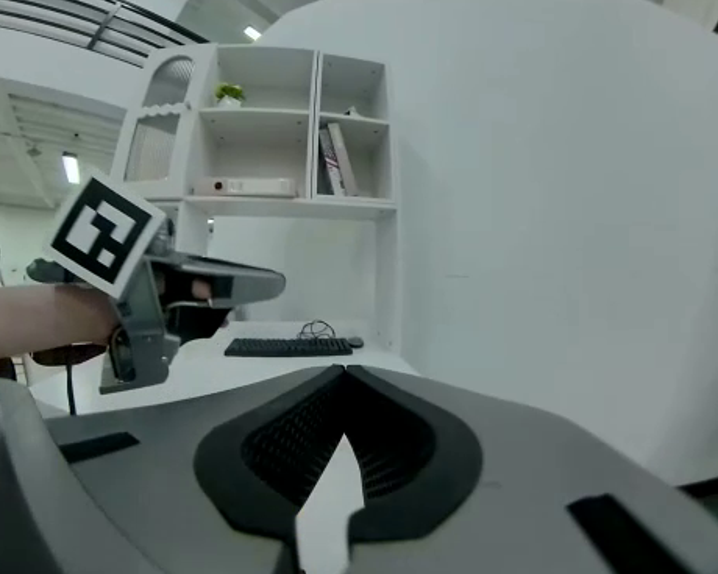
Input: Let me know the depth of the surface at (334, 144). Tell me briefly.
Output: The depth is 26.1 inches.
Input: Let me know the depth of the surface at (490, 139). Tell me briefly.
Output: The depth is 28.6 inches.
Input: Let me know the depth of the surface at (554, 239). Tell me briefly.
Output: The depth is 26.0 inches.
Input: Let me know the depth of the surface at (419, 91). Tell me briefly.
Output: The depth is 33.2 inches.
